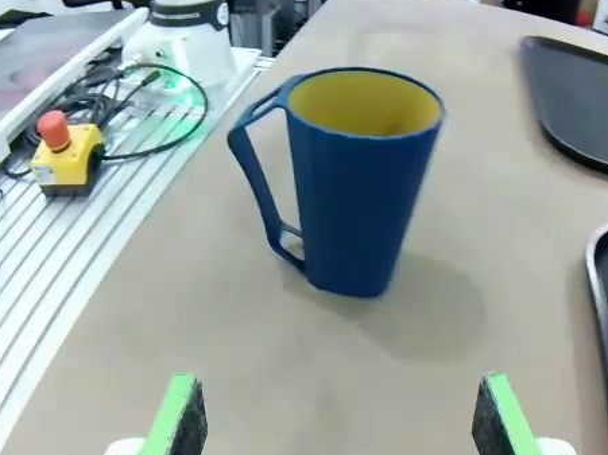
Query: Range to pixel (107, 275)? A rough figure will do. Say it as you would aloud.
Result: Thirty centimetres
Query: Range to pixel (545, 191)? A rough figure will do. Say it as you would aloud.
Result: Thirty-seven centimetres
Query: Range to pixel (521, 133)? A rough figure will do. Say it as you would aloud.
Result: Forty-four centimetres
Query: Range to pixel (496, 431)? A rough figure will do. Say it as you would aloud.
Result: Eleven centimetres
